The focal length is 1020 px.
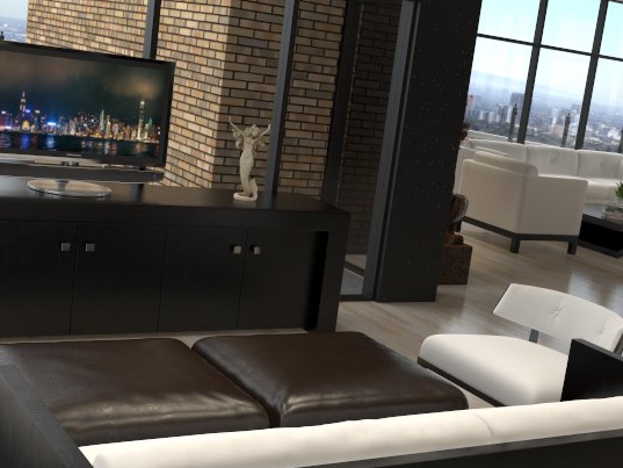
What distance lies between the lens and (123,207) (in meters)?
5.24

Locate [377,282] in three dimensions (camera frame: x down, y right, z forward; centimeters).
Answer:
(33, 45, 697)

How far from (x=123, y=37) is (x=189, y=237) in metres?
1.22

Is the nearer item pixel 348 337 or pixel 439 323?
pixel 348 337

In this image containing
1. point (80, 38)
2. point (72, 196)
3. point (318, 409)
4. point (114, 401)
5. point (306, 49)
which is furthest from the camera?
point (306, 49)

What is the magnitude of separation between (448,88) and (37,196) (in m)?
2.95

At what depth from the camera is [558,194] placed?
9676 mm

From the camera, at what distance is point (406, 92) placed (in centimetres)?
672

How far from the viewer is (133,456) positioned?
209cm

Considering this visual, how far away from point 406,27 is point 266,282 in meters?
2.04

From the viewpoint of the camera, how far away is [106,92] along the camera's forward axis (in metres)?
5.38

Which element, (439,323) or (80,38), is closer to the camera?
(80,38)

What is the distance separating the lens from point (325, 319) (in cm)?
596

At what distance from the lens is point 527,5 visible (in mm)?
12107

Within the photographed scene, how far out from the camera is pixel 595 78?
1288 centimetres

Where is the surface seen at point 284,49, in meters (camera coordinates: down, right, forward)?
(-1.12, -0.16, 6.33)

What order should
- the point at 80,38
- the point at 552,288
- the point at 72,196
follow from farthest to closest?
the point at 552,288 → the point at 80,38 → the point at 72,196

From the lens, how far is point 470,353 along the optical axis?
4.42m

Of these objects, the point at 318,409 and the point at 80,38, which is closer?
the point at 318,409

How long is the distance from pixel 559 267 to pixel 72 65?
5.30 metres

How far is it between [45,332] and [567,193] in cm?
592

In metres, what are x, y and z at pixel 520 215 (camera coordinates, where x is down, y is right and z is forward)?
(-0.18, 1.96, 9.51)

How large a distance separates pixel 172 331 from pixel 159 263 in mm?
395
